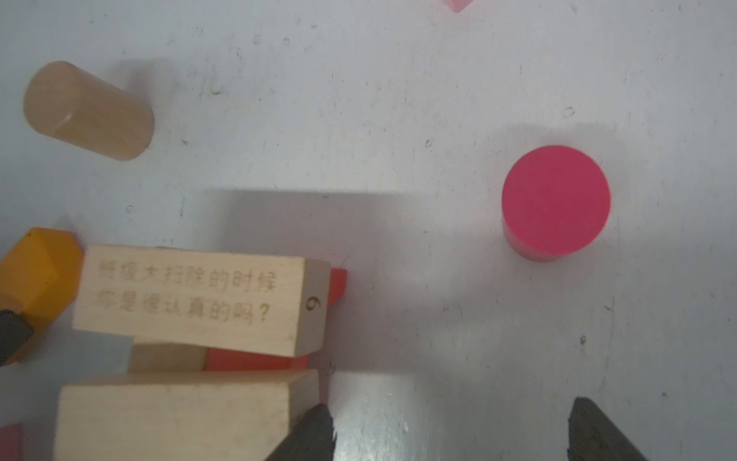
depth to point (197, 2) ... 0.190 meters
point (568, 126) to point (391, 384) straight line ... 0.112 meters
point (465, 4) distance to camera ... 0.134 meters
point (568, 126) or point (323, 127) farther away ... point (323, 127)
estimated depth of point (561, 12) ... 0.120 meters
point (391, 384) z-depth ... 0.123 meters
